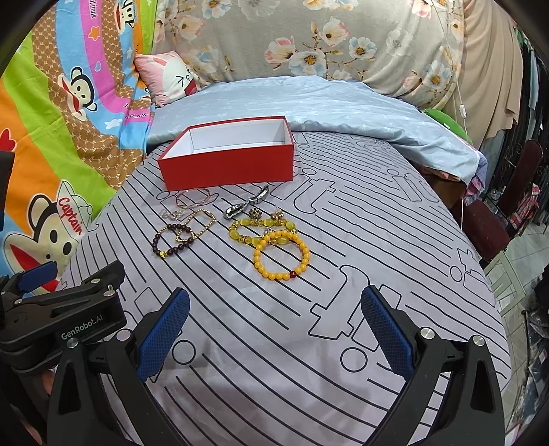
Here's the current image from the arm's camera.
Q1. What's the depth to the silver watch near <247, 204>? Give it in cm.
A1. 30.6

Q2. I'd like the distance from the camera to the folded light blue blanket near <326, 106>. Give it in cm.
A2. 62.1

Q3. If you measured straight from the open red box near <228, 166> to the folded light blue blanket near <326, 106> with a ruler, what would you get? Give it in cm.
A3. 50.1

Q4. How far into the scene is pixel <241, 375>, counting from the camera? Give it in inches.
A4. 6.0

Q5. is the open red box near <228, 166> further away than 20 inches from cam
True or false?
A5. False.

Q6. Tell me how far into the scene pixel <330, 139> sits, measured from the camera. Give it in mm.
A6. 482

